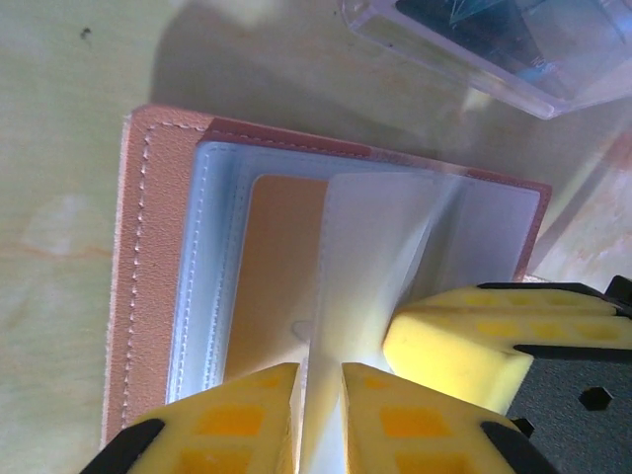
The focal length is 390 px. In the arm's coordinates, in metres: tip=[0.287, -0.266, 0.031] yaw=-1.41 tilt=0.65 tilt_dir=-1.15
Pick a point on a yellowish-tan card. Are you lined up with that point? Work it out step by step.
Yellowish-tan card: at (281, 276)
Where the gripper would land if it went straight down: (296, 336)
Error right in the image ≈ -0.003 m
Error up in the image ≈ 0.019 m
Image right, in the arm's axes = (cos(yaw), sin(yaw)) = (cos(-1.41), sin(-1.41)) = (0.160, -0.987)
Image up, in the arm's axes = (-sin(yaw), cos(yaw)) = (0.987, 0.160)
Move = error right × image right + error up × image up = -0.003 × (0.160, -0.987) + 0.019 × (0.987, 0.160) = (0.018, 0.006) m
Goal = tip + move = (0.287, -0.266) + (0.018, 0.006) = (0.305, -0.260) m
Length of the move = √(0.018² + 0.006²) = 0.019 m
Lined up (within 0.02 m)? 0.019 < 0.02, so yes
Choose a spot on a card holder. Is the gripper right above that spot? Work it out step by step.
Card holder: at (138, 247)
Where the gripper would land if it went straight down: (296, 336)
Error right in the image ≈ -0.033 m
Error up in the image ≈ 0.032 m
Image right, in the arm's axes = (cos(yaw), sin(yaw)) = (cos(-1.41), sin(-1.41)) = (0.160, -0.987)
Image up, in the arm's axes = (-sin(yaw), cos(yaw)) = (0.987, 0.160)
Move = error right × image right + error up × image up = -0.033 × (0.160, -0.987) + 0.032 × (0.987, 0.160) = (0.026, 0.038) m
Goal = tip + move = (0.287, -0.266) + (0.026, 0.038) = (0.313, -0.228) m
Length of the move = √(0.026² + 0.038²) = 0.046 m
Lined up (within 0.02 m)? 0.046 ≥ 0.02, so no
